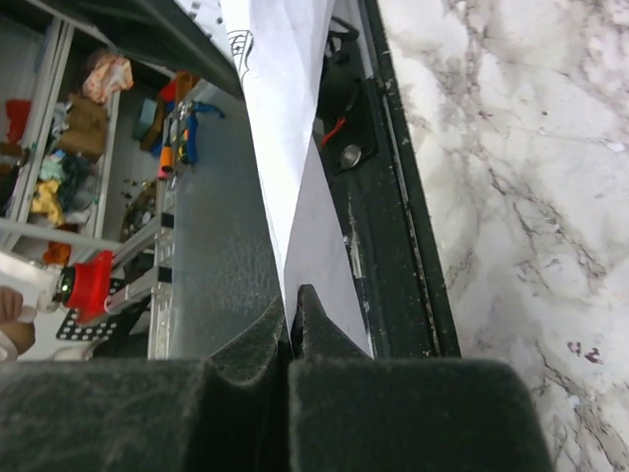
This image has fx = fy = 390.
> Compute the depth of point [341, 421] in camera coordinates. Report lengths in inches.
1.2 in
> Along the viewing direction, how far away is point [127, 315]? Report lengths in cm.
108.3 cm
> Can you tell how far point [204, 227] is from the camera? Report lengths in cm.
70.4 cm
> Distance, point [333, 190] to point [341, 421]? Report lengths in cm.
45.5 cm
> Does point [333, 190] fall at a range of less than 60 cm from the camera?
yes
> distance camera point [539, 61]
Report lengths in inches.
13.2 in
